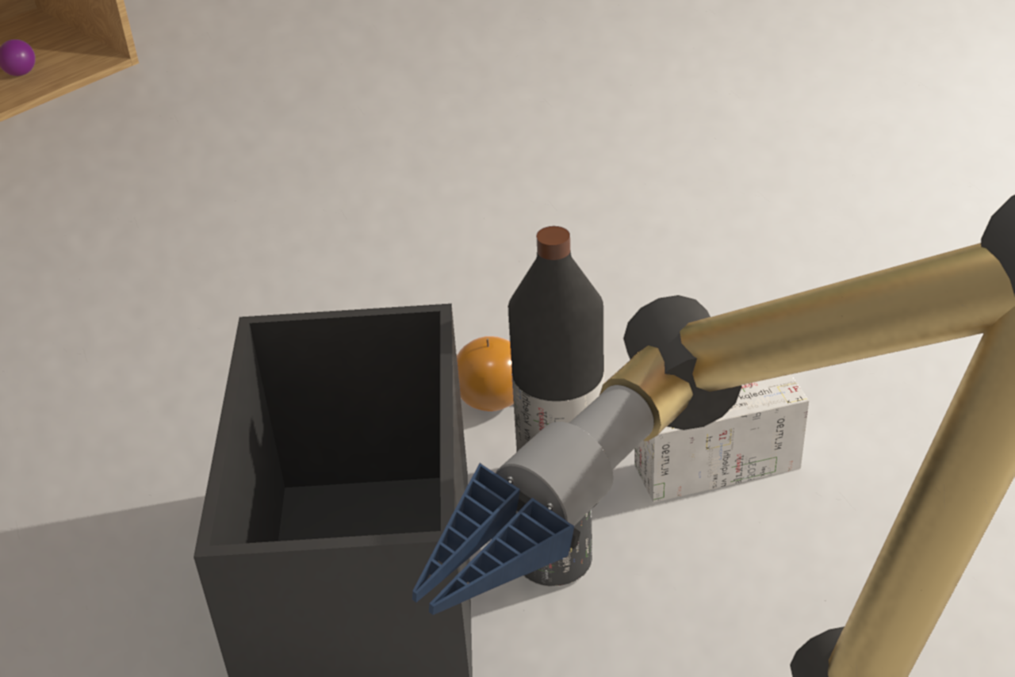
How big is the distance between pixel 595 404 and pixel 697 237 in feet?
2.572

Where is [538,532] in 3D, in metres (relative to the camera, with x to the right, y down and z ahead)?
(0.021, 0.128, 0.881)

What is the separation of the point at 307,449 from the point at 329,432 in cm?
3.3

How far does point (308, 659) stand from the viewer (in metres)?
1.102

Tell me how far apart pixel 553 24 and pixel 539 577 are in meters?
1.199

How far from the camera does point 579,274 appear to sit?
1191 mm

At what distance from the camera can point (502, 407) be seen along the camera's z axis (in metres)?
1.438

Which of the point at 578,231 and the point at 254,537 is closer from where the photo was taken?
the point at 254,537

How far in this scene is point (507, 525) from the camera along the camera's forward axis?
877 mm

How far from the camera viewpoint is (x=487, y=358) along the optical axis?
1.416 meters

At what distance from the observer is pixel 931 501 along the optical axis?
85.9 cm

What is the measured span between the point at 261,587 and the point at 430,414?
32.7cm

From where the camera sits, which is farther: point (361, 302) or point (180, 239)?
point (180, 239)

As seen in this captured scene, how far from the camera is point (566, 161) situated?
1860 millimetres

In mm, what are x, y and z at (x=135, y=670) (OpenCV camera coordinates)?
(-338, 301, 1212)

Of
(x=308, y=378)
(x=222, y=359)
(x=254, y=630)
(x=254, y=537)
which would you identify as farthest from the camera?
(x=222, y=359)

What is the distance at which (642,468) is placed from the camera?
135.5cm
